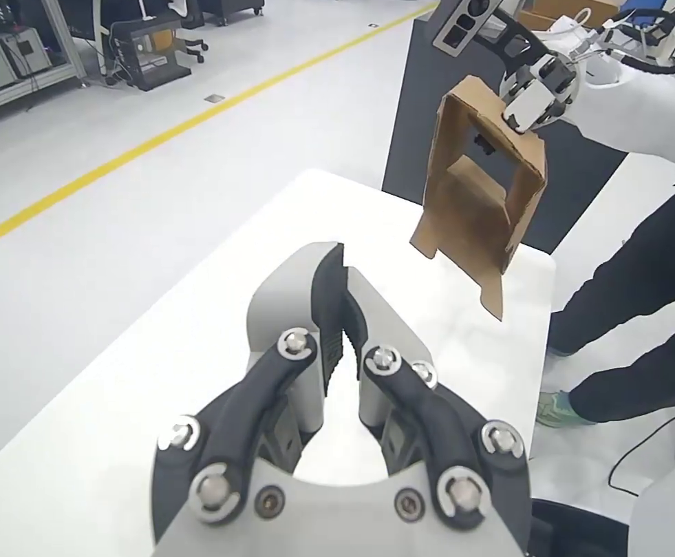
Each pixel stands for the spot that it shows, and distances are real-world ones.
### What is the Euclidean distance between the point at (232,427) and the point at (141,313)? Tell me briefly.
Close to 1.42 meters.

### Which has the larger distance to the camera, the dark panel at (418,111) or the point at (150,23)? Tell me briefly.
Looks like the point at (150,23).

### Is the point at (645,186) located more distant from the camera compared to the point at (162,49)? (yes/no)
no

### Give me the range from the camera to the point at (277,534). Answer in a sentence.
Its depth is about 0.06 meters.

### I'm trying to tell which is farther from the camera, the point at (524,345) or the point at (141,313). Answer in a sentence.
The point at (141,313) sits farther back.

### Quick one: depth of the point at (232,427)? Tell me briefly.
0.07 meters or so.

